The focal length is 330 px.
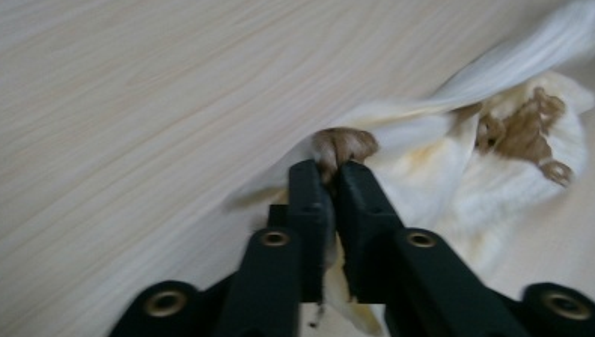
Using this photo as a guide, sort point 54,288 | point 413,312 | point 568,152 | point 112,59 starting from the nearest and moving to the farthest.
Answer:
point 413,312
point 54,288
point 568,152
point 112,59

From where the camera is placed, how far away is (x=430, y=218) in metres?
0.15

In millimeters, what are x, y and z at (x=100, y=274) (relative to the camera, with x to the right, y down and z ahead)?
(-99, 53, 164)

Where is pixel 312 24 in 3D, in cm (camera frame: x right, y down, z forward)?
(1.3, -12.0, 27.1)

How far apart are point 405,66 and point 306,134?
10.3 centimetres

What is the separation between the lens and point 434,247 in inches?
2.72

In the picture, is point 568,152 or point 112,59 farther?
point 112,59

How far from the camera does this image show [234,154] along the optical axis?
0.20 metres

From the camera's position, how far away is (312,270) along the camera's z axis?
0.257 feet

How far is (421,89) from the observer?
240 mm

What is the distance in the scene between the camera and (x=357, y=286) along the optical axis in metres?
0.08

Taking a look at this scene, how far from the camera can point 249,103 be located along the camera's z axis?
0.23m

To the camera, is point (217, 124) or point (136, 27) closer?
point (217, 124)

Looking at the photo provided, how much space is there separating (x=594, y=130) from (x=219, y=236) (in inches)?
10.50

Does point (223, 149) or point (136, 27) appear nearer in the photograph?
point (223, 149)

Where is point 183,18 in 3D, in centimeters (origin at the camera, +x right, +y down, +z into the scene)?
(-9.4, -12.3, 26.7)

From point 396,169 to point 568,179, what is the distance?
10.8 centimetres

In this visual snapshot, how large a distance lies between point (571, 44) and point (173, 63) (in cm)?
26.8

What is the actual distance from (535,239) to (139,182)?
231 mm

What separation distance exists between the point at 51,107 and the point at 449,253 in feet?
0.82

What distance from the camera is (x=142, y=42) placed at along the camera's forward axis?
0.25m

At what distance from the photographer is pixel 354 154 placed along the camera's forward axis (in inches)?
5.07

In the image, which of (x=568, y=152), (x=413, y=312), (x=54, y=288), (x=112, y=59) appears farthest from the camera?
(x=112, y=59)
